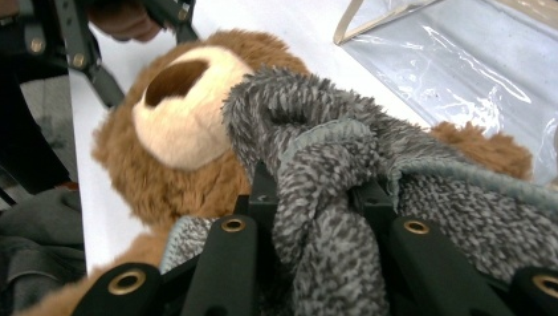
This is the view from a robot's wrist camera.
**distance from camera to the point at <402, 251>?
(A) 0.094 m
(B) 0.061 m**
B

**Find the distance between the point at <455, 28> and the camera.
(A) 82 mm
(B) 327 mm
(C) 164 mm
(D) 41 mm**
B

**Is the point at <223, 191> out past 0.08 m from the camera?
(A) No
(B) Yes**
B

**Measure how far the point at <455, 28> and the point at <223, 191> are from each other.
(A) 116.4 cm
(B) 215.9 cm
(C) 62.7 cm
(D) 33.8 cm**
D

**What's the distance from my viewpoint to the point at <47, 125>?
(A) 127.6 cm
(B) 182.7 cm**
A

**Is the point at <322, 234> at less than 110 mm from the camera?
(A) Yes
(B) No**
A

